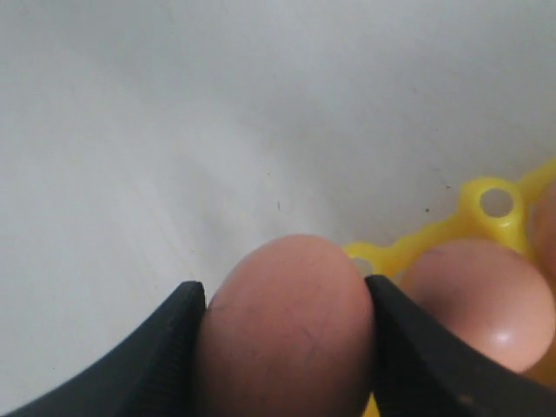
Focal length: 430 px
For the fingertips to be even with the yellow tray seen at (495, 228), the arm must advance 17 mm.
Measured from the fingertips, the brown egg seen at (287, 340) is 32 mm away.
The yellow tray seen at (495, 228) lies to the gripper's right.
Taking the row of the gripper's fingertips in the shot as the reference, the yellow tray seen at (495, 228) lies above it.
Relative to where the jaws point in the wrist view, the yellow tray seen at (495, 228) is 17 mm up.
